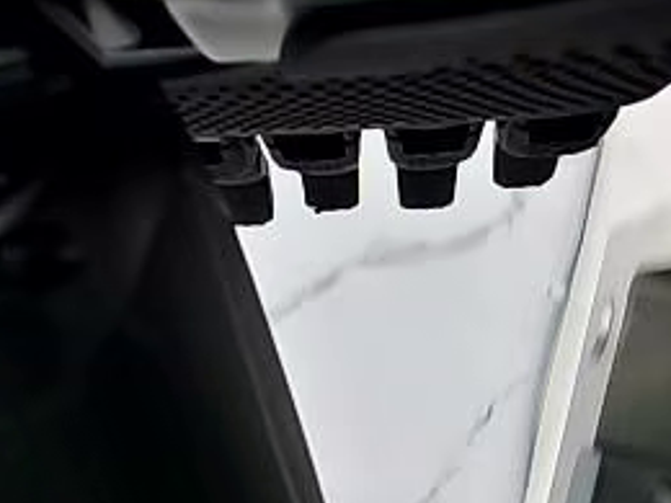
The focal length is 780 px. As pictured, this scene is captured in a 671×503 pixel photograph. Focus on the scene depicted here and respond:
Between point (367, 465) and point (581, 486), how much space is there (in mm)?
204

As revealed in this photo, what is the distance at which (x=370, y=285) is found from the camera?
0.488 meters

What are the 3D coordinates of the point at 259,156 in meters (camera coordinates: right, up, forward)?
(-0.012, 0.014, 0.122)

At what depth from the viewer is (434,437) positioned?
47.5 centimetres

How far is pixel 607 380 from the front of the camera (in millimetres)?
306

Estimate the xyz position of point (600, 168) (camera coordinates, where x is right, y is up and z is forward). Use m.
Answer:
(0.157, 0.048, 0.472)

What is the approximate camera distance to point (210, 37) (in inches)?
2.32

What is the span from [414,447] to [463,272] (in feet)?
0.372

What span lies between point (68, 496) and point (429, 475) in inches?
17.65

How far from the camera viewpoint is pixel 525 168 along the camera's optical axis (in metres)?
0.133

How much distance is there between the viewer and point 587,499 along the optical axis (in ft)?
0.942

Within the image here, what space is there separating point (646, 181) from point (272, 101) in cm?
36.4

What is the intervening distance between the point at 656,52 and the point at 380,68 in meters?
0.022

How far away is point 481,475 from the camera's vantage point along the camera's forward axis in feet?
1.537

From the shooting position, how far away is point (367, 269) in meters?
0.489

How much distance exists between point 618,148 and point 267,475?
1.464 feet

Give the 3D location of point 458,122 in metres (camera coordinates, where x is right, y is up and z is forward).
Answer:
(0.013, 0.014, 0.087)

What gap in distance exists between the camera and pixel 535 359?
0.469 metres
